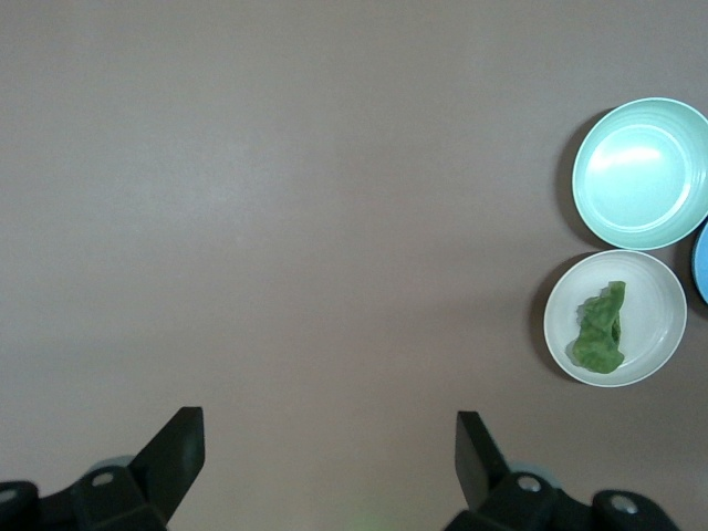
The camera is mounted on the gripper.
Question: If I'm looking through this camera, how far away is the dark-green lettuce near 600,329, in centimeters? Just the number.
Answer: 58.5

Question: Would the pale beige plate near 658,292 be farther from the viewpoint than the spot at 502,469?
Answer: yes

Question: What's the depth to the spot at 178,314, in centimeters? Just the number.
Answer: 62.2

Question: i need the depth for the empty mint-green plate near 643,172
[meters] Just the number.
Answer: 0.580

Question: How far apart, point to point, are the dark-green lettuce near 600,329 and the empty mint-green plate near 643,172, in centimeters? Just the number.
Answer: 22.3

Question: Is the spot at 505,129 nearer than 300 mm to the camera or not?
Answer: no

